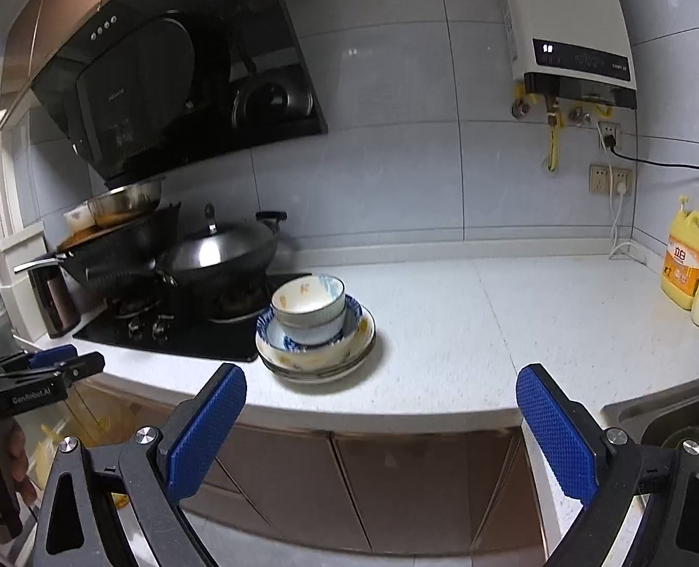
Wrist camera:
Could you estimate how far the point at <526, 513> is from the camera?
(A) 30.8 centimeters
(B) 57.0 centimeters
(A) 30.8 centimeters
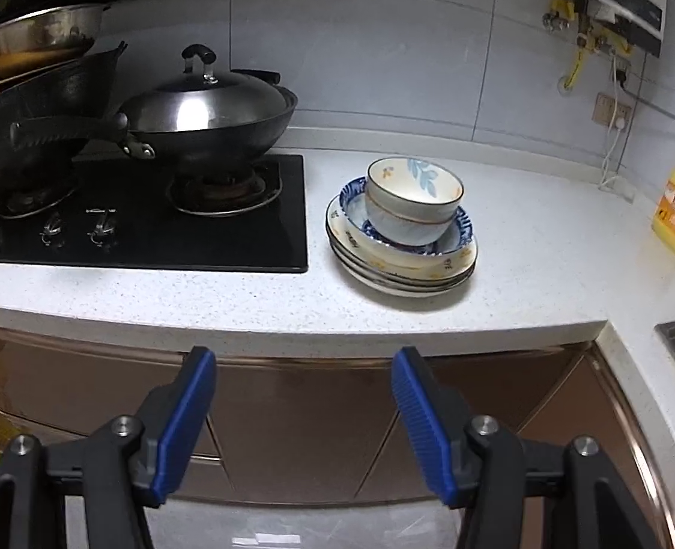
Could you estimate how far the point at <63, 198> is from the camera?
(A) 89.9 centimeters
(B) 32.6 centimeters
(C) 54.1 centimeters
(C) 54.1 centimeters
